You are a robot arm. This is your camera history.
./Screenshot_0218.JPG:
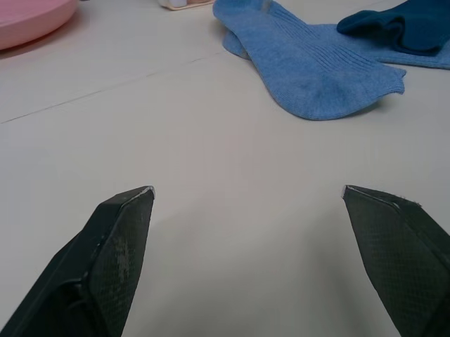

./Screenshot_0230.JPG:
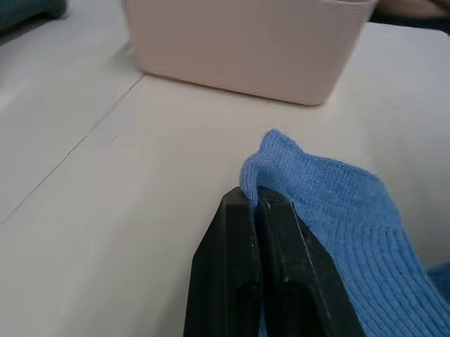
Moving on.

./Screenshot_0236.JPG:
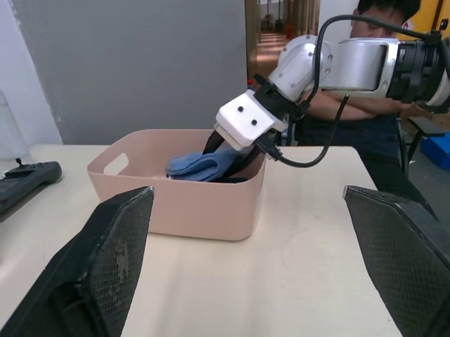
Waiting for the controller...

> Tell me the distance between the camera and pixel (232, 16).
62.0 centimetres
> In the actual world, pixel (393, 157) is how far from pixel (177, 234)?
91.8 centimetres
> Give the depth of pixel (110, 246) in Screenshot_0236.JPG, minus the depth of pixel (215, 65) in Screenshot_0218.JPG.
-17.9 centimetres
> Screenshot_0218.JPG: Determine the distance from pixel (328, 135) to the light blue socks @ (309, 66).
7.8 centimetres
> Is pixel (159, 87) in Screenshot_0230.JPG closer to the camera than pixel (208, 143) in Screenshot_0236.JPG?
yep
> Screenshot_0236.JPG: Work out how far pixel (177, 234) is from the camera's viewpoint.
36.6 centimetres
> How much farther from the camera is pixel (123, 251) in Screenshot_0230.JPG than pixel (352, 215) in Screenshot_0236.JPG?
6.3 centimetres
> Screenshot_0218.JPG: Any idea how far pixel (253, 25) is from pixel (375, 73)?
12.4 centimetres
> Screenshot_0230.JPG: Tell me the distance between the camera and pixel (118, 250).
15.8 centimetres
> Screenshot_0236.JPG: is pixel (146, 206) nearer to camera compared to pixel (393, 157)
yep
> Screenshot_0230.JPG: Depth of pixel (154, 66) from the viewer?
28.9 centimetres
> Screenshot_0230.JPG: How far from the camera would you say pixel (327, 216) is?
10.9 centimetres
